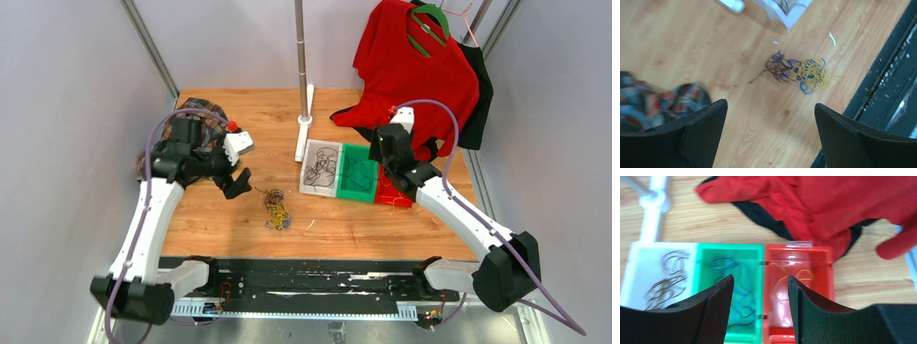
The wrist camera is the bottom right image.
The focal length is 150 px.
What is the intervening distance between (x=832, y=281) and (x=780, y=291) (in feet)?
0.369

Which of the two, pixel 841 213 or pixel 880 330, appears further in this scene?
pixel 841 213

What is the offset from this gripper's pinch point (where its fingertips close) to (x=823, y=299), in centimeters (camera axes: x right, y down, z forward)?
(3.9, 0.4, -6.1)

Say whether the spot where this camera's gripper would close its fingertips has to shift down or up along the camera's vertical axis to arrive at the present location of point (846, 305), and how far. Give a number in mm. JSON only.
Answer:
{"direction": "down", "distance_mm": 82}

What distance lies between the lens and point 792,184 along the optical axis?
0.341 meters

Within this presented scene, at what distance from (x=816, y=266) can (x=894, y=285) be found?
0.609 feet

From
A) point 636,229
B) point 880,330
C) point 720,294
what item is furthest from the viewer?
point 636,229

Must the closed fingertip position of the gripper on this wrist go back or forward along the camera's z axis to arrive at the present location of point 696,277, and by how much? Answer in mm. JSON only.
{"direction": "forward", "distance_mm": 108}

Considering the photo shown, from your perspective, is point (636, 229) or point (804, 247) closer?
point (804, 247)

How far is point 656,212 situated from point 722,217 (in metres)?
0.152

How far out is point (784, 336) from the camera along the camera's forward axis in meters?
0.267

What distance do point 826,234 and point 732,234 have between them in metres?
0.211

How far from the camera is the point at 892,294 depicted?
326 mm

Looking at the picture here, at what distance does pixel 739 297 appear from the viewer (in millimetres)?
323

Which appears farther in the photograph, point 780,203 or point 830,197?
point 780,203

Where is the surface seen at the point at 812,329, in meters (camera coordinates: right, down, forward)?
(0.021, 0.033, 0.069)

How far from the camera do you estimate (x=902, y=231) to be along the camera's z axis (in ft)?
0.675

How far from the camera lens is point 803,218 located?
0.340 meters

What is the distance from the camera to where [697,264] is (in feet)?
0.862

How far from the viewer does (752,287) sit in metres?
0.328

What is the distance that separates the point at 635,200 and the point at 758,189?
32.2 centimetres

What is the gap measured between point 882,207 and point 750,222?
0.259 metres

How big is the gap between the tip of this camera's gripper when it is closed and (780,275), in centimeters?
18.7

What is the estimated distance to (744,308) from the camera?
31.8cm

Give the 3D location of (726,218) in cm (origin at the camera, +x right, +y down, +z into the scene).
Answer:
(-9.9, -10.0, 37.0)

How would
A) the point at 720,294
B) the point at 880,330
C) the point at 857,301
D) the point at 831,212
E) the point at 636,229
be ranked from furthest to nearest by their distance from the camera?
1. the point at 636,229
2. the point at 857,301
3. the point at 831,212
4. the point at 720,294
5. the point at 880,330

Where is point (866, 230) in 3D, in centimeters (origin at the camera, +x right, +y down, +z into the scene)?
(24.0, -6.9, 36.0)
